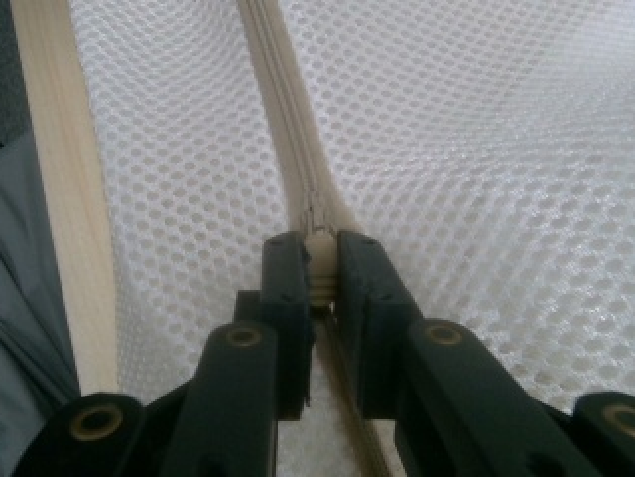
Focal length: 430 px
Q: Which sits closer to the camera, the spot at pixel column 576, row 344 or the spot at pixel column 122, row 118, in this frame?
A: The spot at pixel column 576, row 344 is nearer the lens.
Q: When you look at this photo, can you tell me which of the two, the spot at pixel column 381, row 92 or the spot at pixel column 528, row 255, is positioned farther away from the camera that took it?
A: The spot at pixel column 381, row 92 is further away.
Q: Depth reading at the spot at pixel column 288, row 209?
A: Depth: 10.8 cm.
Q: So how far away from us is the spot at pixel column 370, row 36 in this picture?
A: Somewhere near 14.8 cm.
